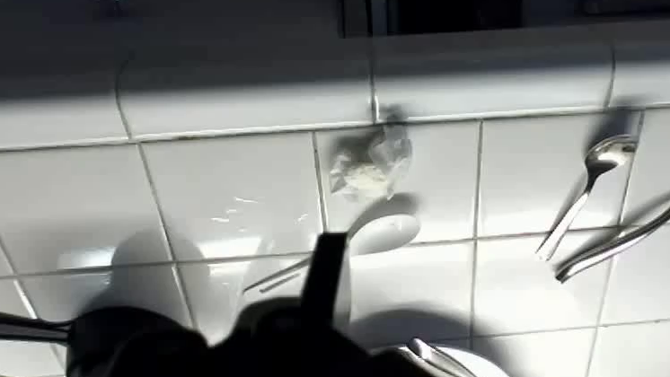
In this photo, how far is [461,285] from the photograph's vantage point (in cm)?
51.9

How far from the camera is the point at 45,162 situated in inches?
17.90

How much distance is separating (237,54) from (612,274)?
1.104 ft

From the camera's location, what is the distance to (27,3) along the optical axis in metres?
0.57

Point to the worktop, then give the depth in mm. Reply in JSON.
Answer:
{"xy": [546, 321], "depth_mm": 546}

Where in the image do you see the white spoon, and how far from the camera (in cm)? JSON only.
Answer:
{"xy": [384, 233], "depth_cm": 47.7}

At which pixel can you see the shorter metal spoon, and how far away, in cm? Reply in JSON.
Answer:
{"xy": [585, 193], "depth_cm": 46.0}

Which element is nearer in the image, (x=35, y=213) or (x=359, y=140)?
(x=359, y=140)

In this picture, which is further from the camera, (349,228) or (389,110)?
(349,228)

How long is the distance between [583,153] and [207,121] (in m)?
0.26

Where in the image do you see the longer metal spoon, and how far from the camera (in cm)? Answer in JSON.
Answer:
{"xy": [649, 229], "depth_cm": 47.3}

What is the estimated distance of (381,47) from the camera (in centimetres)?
42.8

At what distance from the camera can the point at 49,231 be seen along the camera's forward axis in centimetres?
48.9

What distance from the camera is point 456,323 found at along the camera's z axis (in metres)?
0.55

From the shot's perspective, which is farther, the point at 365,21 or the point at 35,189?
the point at 365,21

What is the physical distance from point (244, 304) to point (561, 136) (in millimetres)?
274

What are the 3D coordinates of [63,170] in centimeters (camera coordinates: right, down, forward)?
(-17.8, -1.2, 45.9)

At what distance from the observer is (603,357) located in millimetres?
573

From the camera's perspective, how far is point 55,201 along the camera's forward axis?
473 mm

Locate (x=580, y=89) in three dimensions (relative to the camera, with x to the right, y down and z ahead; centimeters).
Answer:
(15.9, -6.5, 41.2)

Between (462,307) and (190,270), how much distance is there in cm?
21.5
